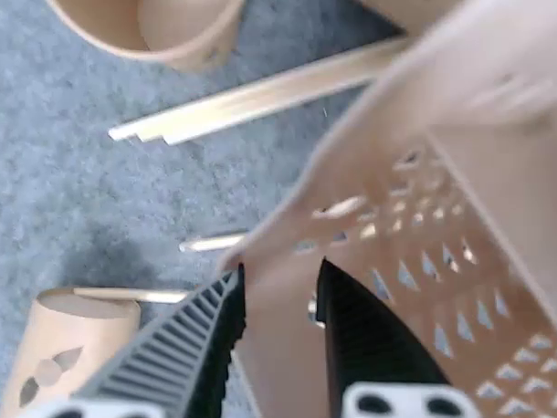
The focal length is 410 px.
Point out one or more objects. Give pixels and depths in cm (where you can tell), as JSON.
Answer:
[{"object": "basket wall", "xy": [412, 202]}, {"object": "cup", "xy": [146, 25], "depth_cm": 22.3}]

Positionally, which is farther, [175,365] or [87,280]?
[87,280]

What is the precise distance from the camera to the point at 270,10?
222mm

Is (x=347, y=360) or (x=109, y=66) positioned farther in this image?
(x=109, y=66)

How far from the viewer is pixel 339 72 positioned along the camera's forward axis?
0.742 ft

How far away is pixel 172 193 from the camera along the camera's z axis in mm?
239

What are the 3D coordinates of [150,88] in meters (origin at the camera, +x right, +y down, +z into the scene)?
(-0.071, -0.067, 0.229)

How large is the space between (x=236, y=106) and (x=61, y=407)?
183 mm

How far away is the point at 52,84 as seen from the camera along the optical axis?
0.229 m

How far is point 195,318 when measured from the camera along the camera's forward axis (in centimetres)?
10.2

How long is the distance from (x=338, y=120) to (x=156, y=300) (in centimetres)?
15.1

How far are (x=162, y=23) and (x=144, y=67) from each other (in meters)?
0.025

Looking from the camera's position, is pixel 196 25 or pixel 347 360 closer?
pixel 347 360

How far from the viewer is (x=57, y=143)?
0.235 metres

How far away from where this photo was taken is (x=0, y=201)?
0.241 m

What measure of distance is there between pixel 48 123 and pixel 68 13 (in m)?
0.109

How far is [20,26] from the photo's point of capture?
0.224m

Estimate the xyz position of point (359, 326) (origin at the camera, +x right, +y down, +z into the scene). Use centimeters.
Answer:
(1.7, 2.5, 8.9)
